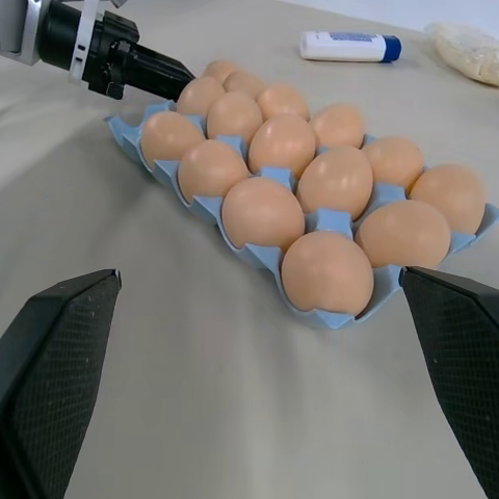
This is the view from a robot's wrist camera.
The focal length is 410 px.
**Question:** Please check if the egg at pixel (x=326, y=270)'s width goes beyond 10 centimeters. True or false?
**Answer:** false

